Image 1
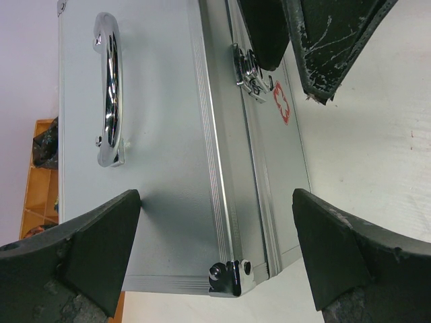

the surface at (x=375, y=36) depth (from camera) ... 23.7 centimetres
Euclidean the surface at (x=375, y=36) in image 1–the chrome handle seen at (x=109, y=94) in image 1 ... 23.5 centimetres
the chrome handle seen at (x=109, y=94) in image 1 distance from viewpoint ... 14.9 centimetres
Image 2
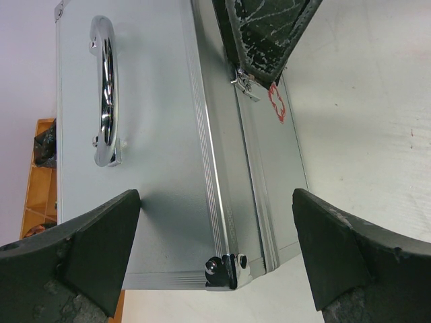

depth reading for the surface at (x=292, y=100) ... 27.3 centimetres
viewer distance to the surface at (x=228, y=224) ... 12.4 centimetres
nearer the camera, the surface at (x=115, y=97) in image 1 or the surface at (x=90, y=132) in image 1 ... the surface at (x=115, y=97) in image 1
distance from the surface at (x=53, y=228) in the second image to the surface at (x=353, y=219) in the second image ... 10.8 centimetres
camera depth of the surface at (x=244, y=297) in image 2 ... 27.9 centimetres
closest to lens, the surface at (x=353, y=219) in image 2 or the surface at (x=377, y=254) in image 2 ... the surface at (x=377, y=254) in image 2
